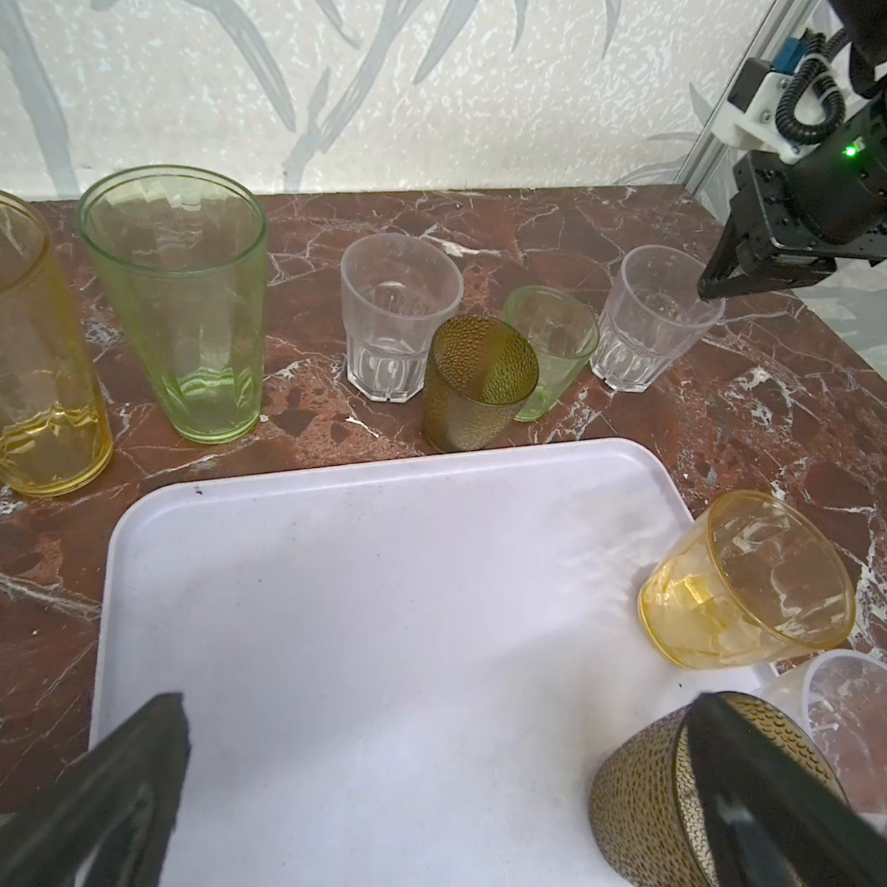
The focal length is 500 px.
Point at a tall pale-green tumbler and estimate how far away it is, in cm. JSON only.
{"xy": [195, 300], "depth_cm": 23.5}
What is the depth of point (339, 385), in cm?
38.8
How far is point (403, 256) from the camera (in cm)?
36.4
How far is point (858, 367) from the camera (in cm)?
57.4
